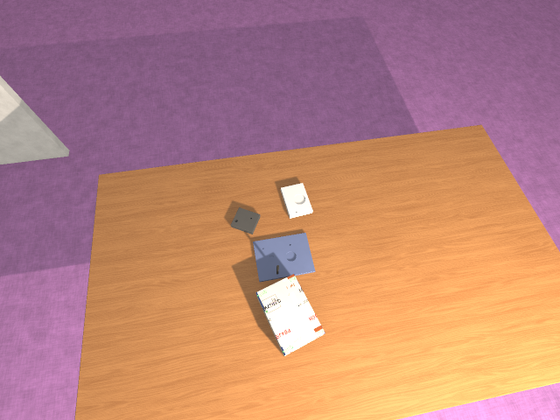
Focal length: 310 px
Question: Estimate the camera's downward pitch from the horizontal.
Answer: 63 deg.

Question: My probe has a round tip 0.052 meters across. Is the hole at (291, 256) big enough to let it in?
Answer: No.

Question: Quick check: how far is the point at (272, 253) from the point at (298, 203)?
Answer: 0.169 meters.

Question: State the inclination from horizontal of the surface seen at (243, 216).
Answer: 0 deg.

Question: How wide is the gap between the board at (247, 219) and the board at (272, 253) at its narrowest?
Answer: 0.024 meters.

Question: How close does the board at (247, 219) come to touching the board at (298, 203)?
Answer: 0.080 meters.

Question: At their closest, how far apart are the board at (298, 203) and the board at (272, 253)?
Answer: 0.054 meters.

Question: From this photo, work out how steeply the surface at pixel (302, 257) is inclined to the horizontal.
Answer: 0 deg.

